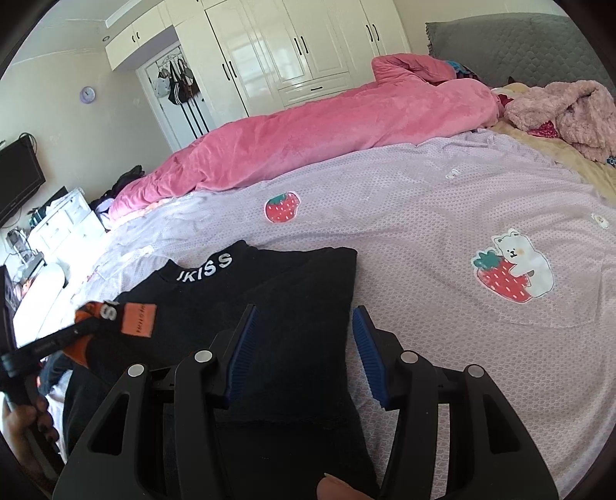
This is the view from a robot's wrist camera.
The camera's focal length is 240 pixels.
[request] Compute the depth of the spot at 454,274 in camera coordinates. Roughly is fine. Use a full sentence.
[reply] The depth of the spot at 454,274 is 0.18 m.
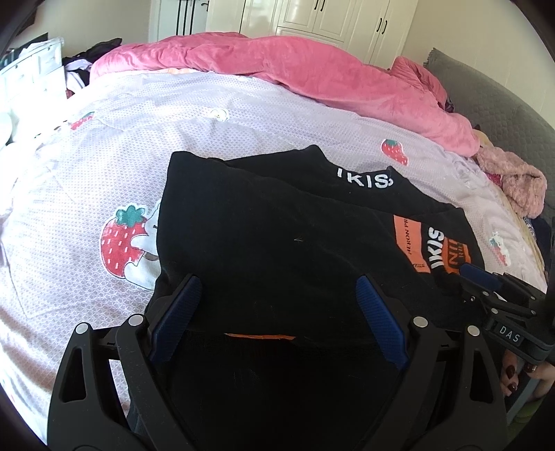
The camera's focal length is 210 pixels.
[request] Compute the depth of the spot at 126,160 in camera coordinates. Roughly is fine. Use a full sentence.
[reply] The depth of the spot at 126,160 is 0.19 m.
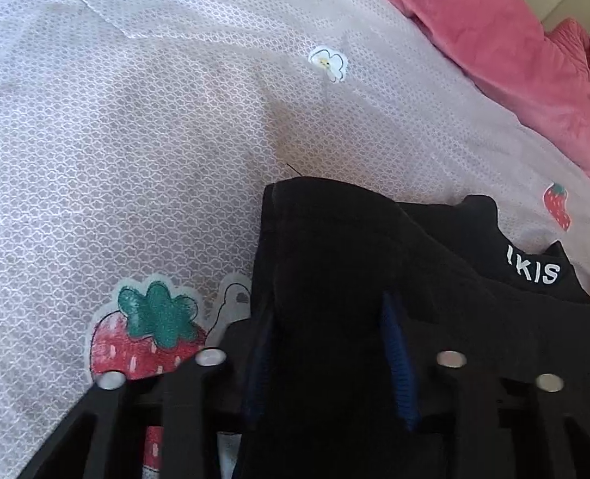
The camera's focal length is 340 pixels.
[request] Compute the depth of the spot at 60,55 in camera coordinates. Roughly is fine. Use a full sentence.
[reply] The depth of the spot at 60,55 is 0.13 m.
